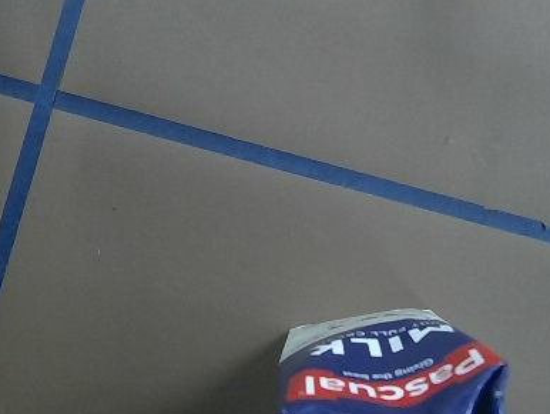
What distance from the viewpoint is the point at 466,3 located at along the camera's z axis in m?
0.340

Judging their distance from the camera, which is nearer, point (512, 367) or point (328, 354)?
point (328, 354)

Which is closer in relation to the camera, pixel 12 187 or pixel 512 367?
pixel 512 367

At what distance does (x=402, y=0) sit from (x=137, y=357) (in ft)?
0.749

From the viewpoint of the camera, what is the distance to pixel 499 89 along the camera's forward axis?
0.336 metres

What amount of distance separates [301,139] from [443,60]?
8.5cm

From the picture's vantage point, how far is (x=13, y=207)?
1.156ft

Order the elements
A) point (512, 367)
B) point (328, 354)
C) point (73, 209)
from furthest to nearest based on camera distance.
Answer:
point (73, 209)
point (512, 367)
point (328, 354)

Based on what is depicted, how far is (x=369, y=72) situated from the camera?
0.342 m

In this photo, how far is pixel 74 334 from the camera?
0.346 m

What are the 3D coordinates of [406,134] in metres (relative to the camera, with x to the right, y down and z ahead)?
(0.068, -0.037, 0.339)

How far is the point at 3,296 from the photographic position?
0.350 m

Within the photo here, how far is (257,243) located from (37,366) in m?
0.126

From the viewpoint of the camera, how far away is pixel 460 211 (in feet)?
1.097

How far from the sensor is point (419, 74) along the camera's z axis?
340 mm

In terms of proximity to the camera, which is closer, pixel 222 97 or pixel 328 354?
pixel 328 354

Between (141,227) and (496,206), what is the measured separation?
0.598 ft

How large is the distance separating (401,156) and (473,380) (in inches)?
7.63

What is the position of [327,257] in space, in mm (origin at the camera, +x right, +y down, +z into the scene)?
(27, 26, 339)

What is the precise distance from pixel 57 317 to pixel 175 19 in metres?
0.164

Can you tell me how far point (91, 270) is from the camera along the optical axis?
347 millimetres

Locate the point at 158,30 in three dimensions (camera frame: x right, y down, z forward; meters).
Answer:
(-0.059, -0.091, 0.352)

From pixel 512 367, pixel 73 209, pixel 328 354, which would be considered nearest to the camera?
pixel 328 354
